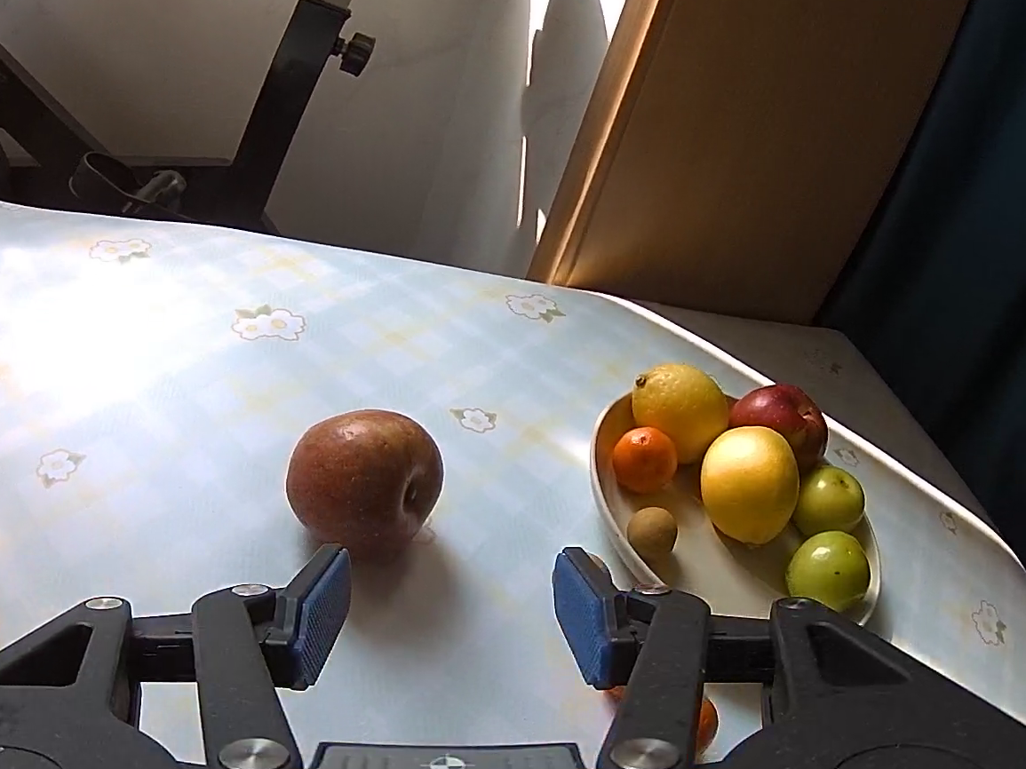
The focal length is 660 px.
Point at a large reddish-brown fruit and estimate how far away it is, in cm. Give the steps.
Pixel: (364, 473)
Endpoints: (293, 450), (433, 507)
Size in the image = √((433 - 293)² + (507 - 450)²) = 151 px
Physical size ≈ 6.3 cm
Distance = focal length × physical size / size in the image = 660 × 6.3 / 151 = 27.5 cm
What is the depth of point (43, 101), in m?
0.626
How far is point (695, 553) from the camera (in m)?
0.330
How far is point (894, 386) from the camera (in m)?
0.602
